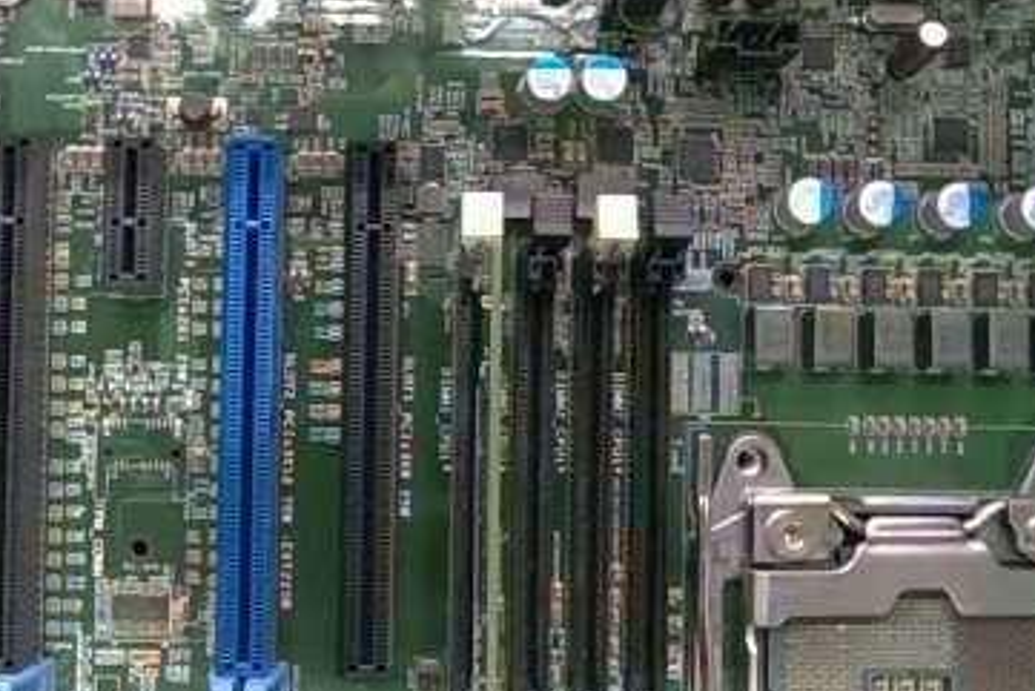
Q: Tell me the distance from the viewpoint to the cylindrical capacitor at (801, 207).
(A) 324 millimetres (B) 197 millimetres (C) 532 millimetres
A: B
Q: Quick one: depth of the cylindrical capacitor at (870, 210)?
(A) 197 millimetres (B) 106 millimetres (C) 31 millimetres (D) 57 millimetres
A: A
